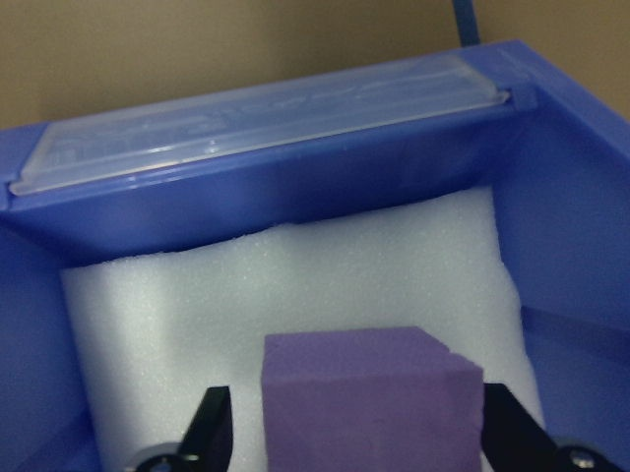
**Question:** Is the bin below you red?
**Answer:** No, it's blue.

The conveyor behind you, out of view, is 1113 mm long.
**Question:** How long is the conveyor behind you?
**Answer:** 1113 mm

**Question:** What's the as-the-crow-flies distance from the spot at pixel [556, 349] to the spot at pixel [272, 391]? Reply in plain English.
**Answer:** 111 mm or so.

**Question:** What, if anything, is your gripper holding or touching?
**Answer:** I have a purple block between my gripper's black fingers.

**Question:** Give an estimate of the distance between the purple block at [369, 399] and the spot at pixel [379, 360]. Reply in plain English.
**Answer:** Looks like 16 mm.

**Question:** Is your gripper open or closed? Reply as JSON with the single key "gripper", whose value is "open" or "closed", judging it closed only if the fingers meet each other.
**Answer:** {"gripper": "open"}

